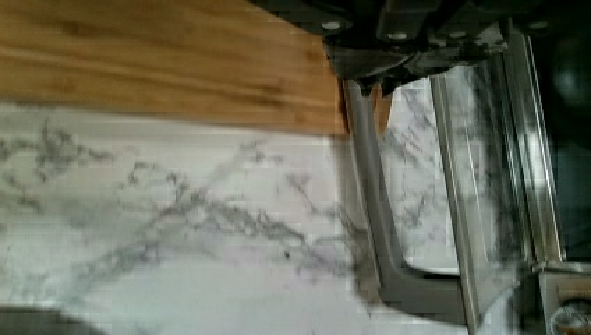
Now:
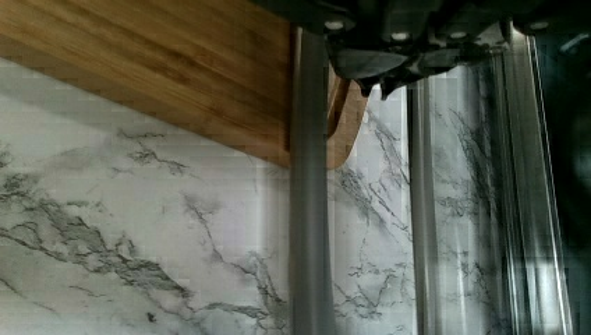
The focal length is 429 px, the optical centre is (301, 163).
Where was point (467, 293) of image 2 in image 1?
[480, 195]
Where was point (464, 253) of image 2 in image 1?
[476, 166]
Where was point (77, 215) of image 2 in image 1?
[233, 205]
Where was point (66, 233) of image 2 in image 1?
[230, 218]
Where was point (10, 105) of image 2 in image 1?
[179, 148]
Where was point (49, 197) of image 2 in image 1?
[215, 198]
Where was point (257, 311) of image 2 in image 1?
[344, 238]
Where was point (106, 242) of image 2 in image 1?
[252, 217]
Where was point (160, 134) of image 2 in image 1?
[264, 140]
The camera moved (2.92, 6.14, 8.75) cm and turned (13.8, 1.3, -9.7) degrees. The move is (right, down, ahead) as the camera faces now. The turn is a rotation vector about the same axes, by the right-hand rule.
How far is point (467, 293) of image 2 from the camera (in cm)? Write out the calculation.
Same point in image 1: (480, 195)
Lens distortion: small
Without the rotation = (480, 195) rotated by (-13.8, -1.3, 9.7) degrees = (461, 333)
Shift in y = 333 - 293 = 40 px
Pixels from centre = 333 - 163 = 170 px
Depth = (focal length * move down - pixels from centre * move ahead) / shift = (429 * 6.14 - 170 * 8.75) / 40 = (2634.06 - 1487.5) / 40 = 1146.56 / 40 = 28.7 cm
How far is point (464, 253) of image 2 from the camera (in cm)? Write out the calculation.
Same point in image 1: (476, 166)
Lens distortion: small
Without the rotation = (476, 166) rotated by (-13.8, -1.3, 9.7) degrees = (459, 301)
Shift in y = 301 - 253 = 48 px
Pixels from centre = 301 - 163 = 138 px
Depth = (focal length * move down - pixels from centre * move ahead) / shift = (429 * 6.14 - 138 * 8.75) / 48 = (2634.06 - 1207.5) / 48 = 1426.56 / 48 = 29.7 cm
